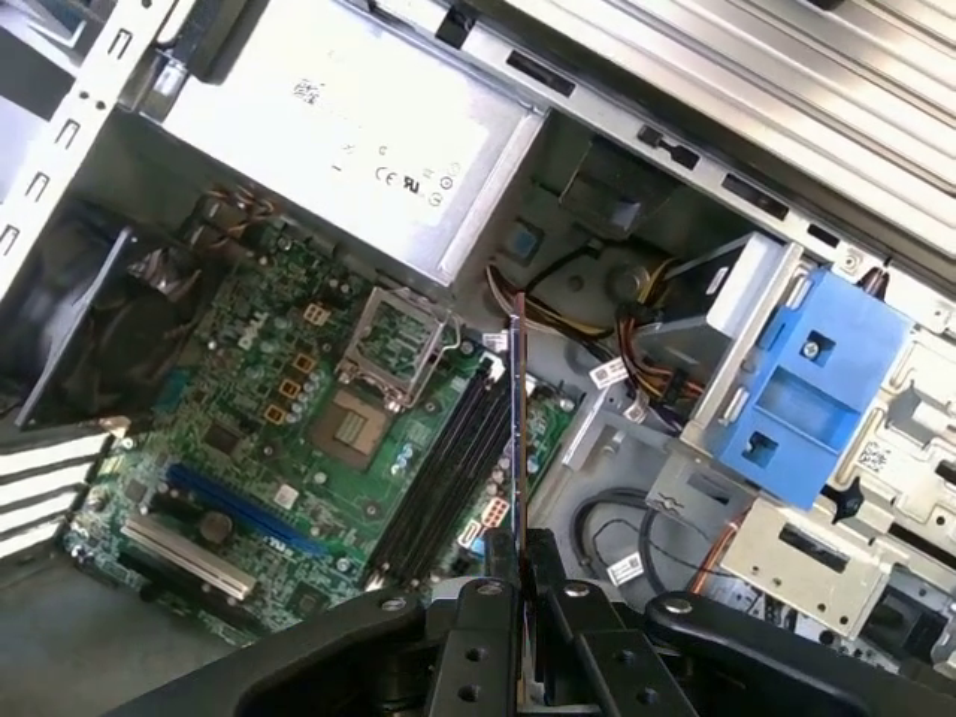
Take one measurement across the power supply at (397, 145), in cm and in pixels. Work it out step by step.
Real size ≈ 11.5 cm
Opposite edges: (239, 57), (497, 201)
Apparent size = sqrt((497 - 239)^2 + (201 - 57)^2) = 295 px
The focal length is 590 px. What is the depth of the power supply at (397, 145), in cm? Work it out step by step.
Distance from the camera = focal length * real size / apparent size = 590 * 11.5 / 295 = 23.0 cm
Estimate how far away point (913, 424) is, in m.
0.221
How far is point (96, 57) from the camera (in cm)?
21.2
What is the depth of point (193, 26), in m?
0.215
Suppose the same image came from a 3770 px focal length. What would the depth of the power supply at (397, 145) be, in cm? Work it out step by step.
Distance from the camera = focal length * real size / apparent size = 3770 * 11.5 / 295 = 147.0 cm
